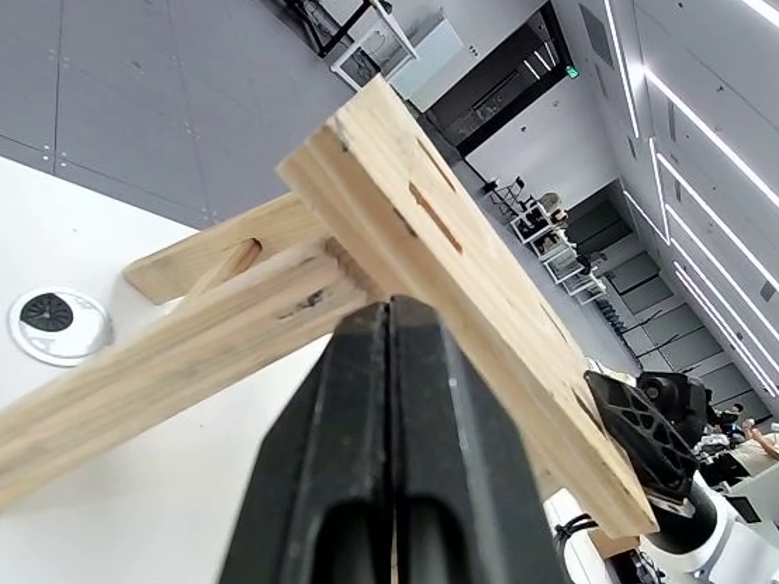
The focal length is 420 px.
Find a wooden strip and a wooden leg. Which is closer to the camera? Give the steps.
Wooden strip: pixel (369, 175), depth ≈ 10.5 cm
Wooden leg: pixel (250, 321), depth ≈ 15.3 cm
Compare the depths: 10.5 < 15.3
Closer: wooden strip
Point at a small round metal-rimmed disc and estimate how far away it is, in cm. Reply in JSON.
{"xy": [59, 325], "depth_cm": 30.1}
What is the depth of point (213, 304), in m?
0.15
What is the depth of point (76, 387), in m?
0.17
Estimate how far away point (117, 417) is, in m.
0.18
